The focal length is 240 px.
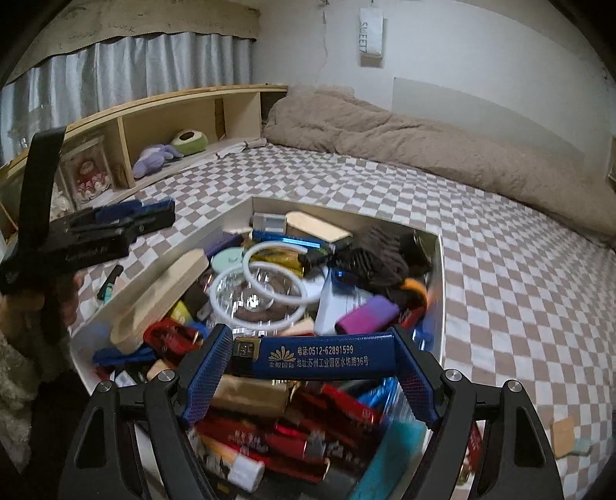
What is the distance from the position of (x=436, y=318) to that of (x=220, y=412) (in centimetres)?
17.0

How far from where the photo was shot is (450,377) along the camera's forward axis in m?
0.07

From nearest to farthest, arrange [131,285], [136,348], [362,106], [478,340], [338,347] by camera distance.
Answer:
[338,347]
[136,348]
[131,285]
[478,340]
[362,106]

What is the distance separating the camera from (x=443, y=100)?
816 mm

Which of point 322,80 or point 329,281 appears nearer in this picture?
point 329,281

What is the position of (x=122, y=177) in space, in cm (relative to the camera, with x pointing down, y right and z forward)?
(-28.6, -61.5, 55.8)

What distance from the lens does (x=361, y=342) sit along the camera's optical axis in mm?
102

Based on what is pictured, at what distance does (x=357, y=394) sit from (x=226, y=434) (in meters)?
0.09

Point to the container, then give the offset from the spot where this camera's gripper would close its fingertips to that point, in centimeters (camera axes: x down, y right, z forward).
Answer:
[439, 277], offset (-2.5, 11.9, 6.8)

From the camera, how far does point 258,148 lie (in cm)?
94.2

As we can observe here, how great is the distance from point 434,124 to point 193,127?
113.2 cm

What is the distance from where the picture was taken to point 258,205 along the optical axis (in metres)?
0.33

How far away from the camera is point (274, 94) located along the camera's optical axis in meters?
1.03

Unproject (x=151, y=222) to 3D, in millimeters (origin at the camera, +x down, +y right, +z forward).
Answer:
(-34, -127, 157)

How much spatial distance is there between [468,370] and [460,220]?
1.393ft

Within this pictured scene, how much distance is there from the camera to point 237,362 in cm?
10.6

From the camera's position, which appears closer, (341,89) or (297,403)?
(297,403)

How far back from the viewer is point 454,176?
747 millimetres
